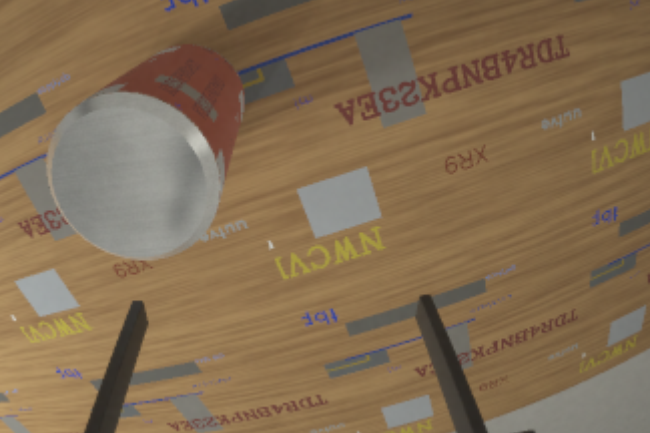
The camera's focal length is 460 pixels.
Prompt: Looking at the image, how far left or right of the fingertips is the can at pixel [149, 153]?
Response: left 4.3 cm

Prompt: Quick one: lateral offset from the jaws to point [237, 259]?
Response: left 2.8 cm

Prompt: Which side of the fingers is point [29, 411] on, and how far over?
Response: left 27.4 cm

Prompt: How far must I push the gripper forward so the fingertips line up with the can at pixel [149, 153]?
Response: ~2.9 cm

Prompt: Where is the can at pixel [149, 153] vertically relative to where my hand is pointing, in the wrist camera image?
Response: up 4.3 cm

